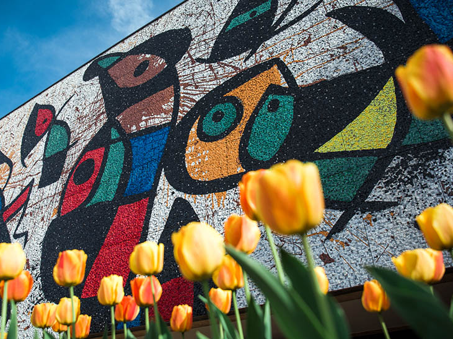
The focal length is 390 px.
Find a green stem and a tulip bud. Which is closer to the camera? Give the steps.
Green stem: at (316, 284), depth ≈ 32.1 cm
Tulip bud: at (434, 81), depth ≈ 35.7 cm
Depths: 32.1 < 35.7
Closer to the camera: green stem
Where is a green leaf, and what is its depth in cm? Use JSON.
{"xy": [420, 306], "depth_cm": 33.7}
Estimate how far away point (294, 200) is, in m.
0.33
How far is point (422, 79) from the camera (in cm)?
36.0
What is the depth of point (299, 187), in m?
0.33
